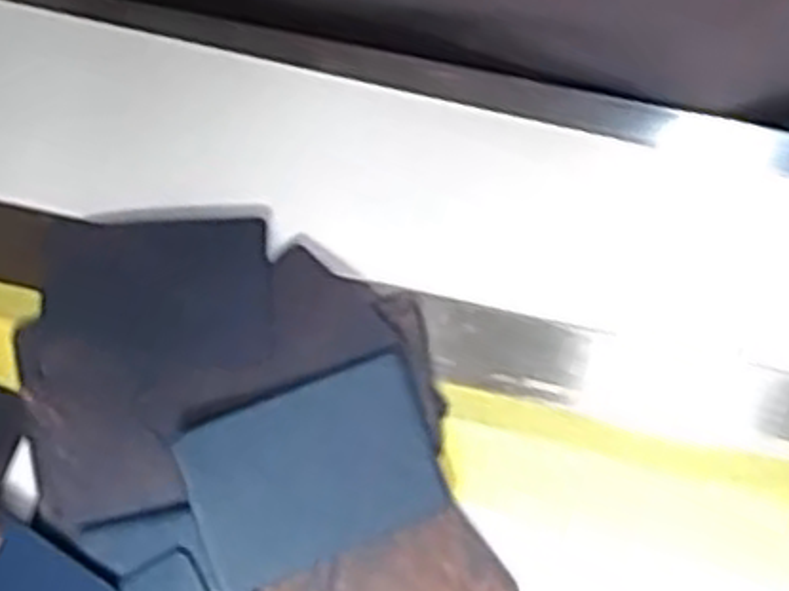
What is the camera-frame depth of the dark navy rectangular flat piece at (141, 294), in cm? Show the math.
Edges: (42, 285), (269, 285)
Actual size across the line of sight ~ 5.1 cm
Size in the image = 269 - 42 = 227 px
Focal length ~ 1170 px
Depth = focal length * actual size / size in the image = 1170 * 5.1 / 227 = 26.3 cm
